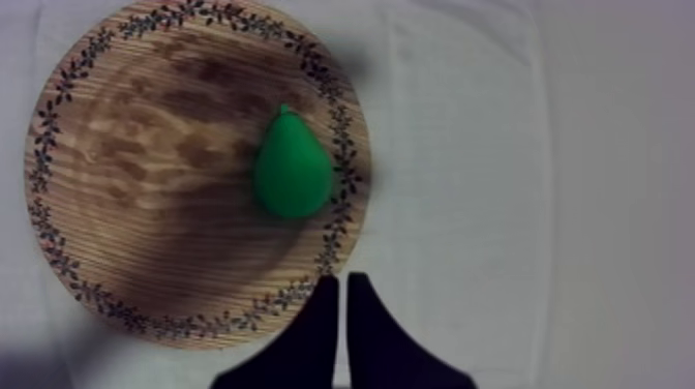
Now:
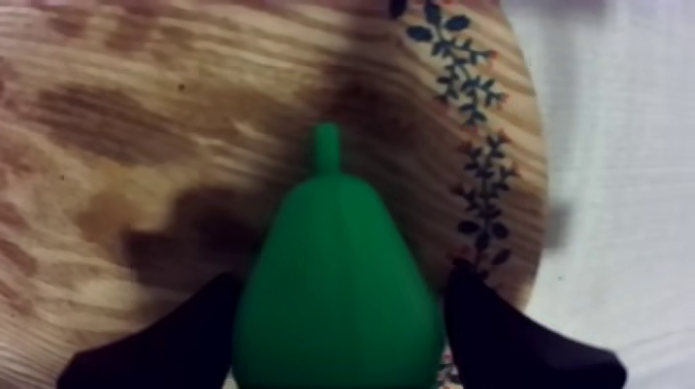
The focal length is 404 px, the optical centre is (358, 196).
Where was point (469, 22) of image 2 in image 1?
[327, 69]
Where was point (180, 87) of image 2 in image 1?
[229, 94]
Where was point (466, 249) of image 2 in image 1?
[337, 150]
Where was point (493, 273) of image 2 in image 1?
[350, 161]
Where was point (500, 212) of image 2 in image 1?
[349, 140]
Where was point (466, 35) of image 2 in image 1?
[327, 73]
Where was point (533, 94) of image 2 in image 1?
[353, 91]
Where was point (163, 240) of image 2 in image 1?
[217, 154]
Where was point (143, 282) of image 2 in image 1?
[205, 175]
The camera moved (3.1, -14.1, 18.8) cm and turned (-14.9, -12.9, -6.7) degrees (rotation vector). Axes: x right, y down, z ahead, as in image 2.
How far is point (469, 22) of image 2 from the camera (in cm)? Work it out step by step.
In image 1: (327, 69)
Lens distortion: too large to triangulate
Depth ≈ 10.4 cm
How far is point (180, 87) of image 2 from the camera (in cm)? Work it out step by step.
In image 1: (229, 94)
Lens distortion: too large to triangulate
Depth ≈ 10.8 cm
